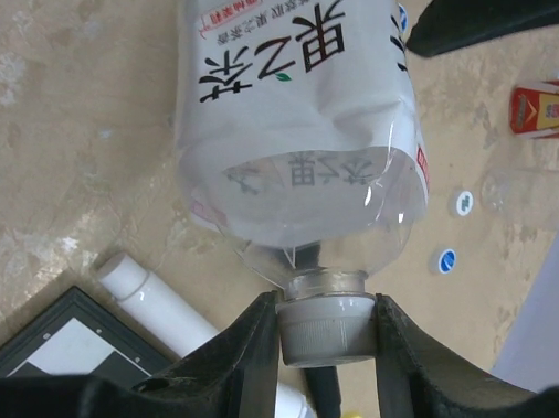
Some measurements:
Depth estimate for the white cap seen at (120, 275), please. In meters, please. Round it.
0.28
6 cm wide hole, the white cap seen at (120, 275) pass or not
yes
